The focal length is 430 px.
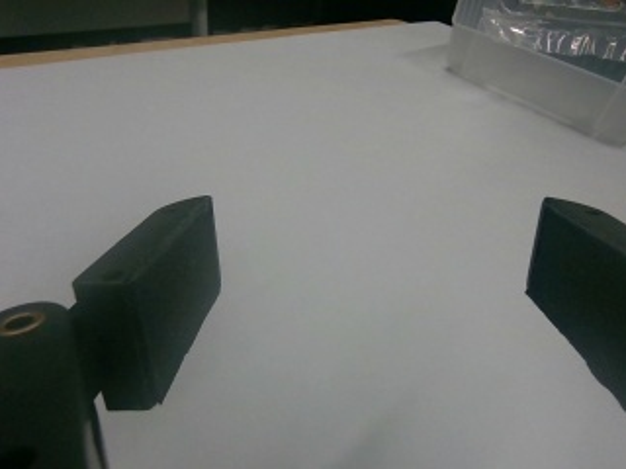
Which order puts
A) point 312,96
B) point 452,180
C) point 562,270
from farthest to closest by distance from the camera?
point 312,96
point 452,180
point 562,270

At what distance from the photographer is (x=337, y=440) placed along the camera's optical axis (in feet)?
0.496

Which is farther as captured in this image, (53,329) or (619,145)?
(619,145)

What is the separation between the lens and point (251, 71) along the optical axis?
1.295 ft

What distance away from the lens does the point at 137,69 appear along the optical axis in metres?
0.363

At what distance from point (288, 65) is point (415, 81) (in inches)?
5.27

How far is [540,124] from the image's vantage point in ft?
1.310

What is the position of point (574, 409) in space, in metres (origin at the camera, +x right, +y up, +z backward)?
(0.111, -0.074, -0.170)

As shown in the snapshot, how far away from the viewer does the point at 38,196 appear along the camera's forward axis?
229mm

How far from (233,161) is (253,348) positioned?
0.141 meters

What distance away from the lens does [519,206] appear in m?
0.284

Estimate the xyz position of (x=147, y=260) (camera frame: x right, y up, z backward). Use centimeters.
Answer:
(-2.7, -0.4, -7.3)

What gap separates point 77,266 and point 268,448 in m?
0.118

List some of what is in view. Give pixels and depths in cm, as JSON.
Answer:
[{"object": "tub", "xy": [570, 88], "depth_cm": 39.0}]

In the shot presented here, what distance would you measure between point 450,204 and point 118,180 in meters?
0.202

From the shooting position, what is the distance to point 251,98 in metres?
0.351

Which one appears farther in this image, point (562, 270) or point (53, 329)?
point (562, 270)

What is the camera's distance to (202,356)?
0.170 m
